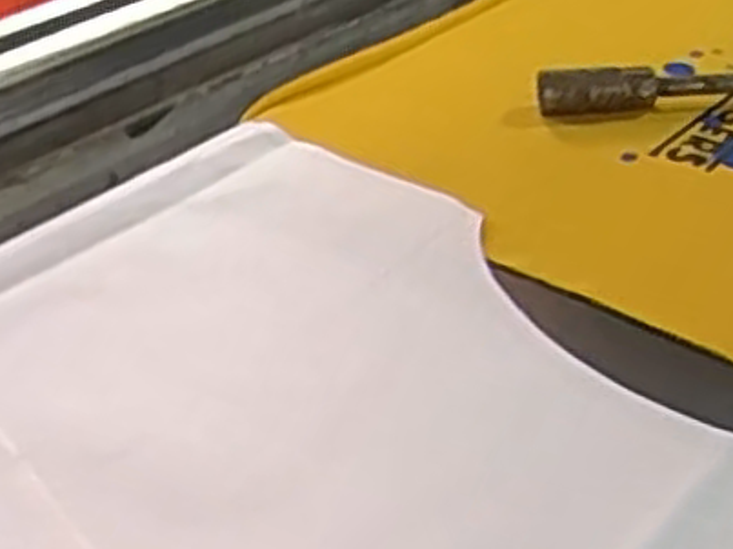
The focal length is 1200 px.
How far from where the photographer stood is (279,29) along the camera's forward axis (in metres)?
0.612

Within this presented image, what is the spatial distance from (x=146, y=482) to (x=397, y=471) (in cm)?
7.1

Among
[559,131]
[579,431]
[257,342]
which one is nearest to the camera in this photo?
[579,431]

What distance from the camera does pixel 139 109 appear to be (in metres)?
0.547

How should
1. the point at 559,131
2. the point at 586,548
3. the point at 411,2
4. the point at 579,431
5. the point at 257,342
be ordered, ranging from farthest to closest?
the point at 411,2 > the point at 559,131 > the point at 257,342 > the point at 579,431 > the point at 586,548

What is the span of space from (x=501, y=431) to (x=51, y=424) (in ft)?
0.444

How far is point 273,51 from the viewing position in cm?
58.0

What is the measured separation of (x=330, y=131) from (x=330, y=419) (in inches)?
7.65

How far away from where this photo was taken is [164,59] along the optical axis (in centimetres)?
56.8

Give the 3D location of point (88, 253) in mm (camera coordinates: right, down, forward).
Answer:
(-102, -8, 453)

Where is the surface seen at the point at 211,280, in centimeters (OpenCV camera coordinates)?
(-5.5, 0.2, 43.2)

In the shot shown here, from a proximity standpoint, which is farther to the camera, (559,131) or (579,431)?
(559,131)

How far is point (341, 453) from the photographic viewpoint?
1.144ft

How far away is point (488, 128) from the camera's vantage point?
19.99 inches

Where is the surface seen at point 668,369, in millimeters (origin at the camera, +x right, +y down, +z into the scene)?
(94, 30, 367)

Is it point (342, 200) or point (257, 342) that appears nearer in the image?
point (257, 342)

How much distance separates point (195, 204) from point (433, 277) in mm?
109

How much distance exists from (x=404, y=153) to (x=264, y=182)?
2.67 inches

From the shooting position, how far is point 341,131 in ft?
1.720

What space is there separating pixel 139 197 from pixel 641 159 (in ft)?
0.656

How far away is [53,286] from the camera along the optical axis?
43.8cm

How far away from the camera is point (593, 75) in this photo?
50.3 cm

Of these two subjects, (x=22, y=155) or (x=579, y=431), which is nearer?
(x=579, y=431)
